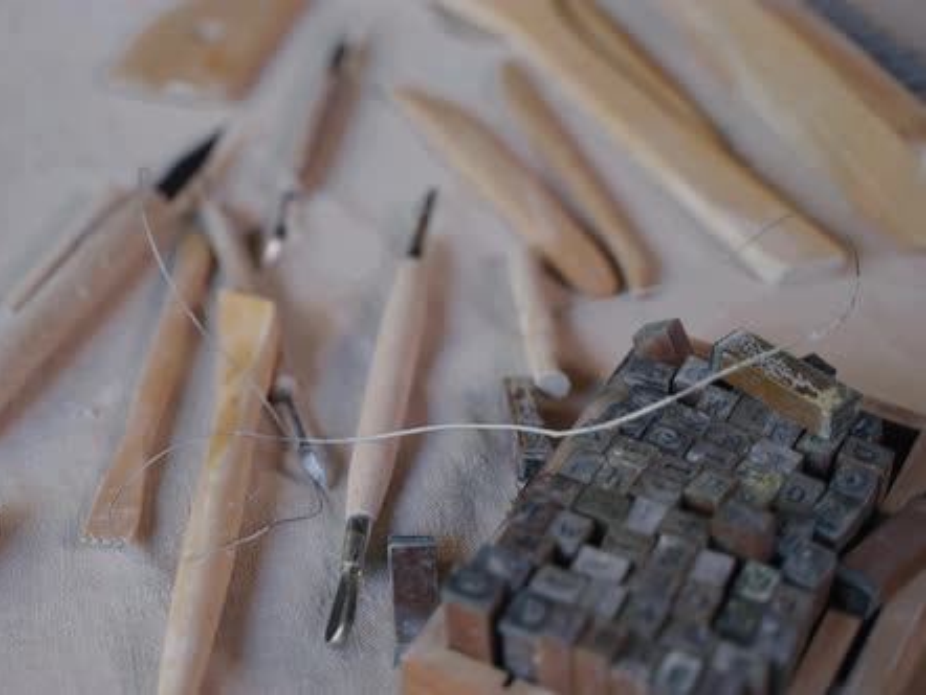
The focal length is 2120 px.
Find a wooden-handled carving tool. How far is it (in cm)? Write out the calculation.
Location: (380, 421)
Endpoints: (334, 643), (430, 191)
Apparent size = √((430 - 334)² + (643 - 191)²) = 462 px
Real size ≈ 13.6 cm
Distance from the camera = focal length × real size / apparent size = 2120 × 13.6 / 462 = 62.4 cm
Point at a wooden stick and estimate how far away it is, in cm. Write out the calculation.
Location: (151, 402)
Endpoints: (107, 543), (204, 237)
Apparent size = √((204 - 107)² + (543 - 237)²) = 321 px
Real size ≈ 9.5 cm
Distance from the camera = focal length × real size / apparent size = 2120 × 9.5 / 321 = 62.7 cm
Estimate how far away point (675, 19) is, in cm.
73.4
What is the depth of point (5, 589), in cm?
58.0
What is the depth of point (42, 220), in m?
0.717
